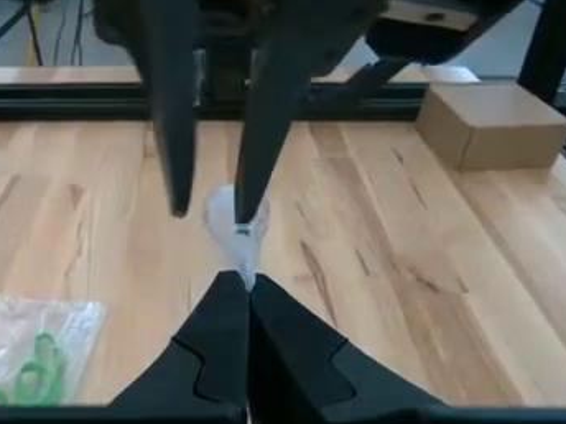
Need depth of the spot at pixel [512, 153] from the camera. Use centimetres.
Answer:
about 58.0 cm
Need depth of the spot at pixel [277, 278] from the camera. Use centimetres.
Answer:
about 42.1 cm
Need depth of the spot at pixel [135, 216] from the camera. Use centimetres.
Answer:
about 47.0 cm
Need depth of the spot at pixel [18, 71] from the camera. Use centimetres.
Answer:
about 71.2 cm
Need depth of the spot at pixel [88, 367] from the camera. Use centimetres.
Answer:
about 33.2 cm
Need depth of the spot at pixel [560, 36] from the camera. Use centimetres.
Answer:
about 63.7 cm
